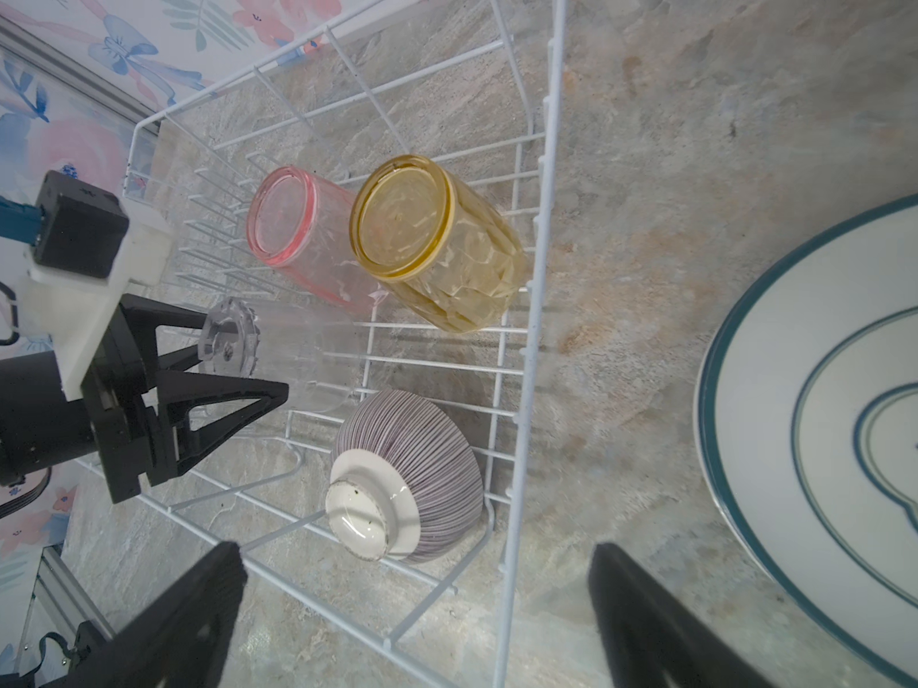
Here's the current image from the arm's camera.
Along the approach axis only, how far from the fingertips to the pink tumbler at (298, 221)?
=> Something like 7.5 in.
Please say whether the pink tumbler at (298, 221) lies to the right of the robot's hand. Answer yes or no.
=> no
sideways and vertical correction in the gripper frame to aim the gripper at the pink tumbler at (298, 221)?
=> It's 2.8 in left and 1.7 in up.
